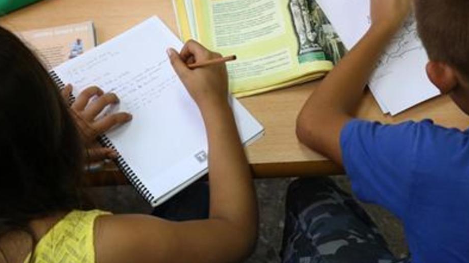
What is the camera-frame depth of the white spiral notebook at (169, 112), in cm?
93.2
